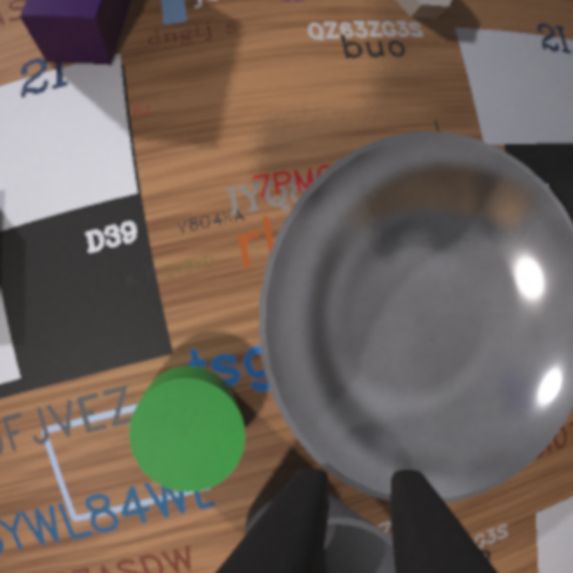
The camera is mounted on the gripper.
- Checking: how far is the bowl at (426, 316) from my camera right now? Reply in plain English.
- Estimated at 27.4 centimetres.
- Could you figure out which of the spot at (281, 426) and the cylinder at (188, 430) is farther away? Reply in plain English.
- The spot at (281, 426) lies farther out.
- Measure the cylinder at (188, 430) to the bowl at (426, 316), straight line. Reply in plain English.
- ~14.4 centimetres
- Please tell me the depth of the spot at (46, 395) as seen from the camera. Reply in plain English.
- The camera is 24.4 centimetres from the spot at (46, 395).
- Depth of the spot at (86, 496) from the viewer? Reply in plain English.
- Somewhere near 24.5 centimetres.
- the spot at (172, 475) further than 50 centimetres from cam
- Nope
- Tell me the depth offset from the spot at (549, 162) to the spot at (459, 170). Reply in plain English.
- My estimate is -3.9 centimetres.
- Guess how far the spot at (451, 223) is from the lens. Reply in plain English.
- Around 27.5 centimetres.
